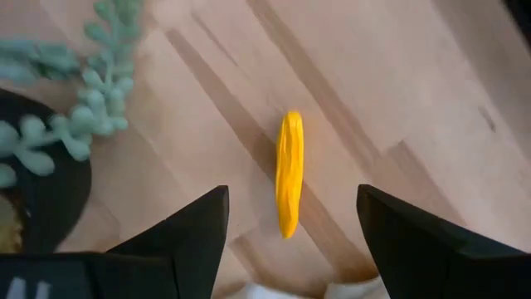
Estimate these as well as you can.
Query: Is the dark pot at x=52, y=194 leftward or rightward of the gripper?
Result: Left.
Query: What's the distance to the dark pot from the camera position? Roughly is fine.
Result: 11 cm.
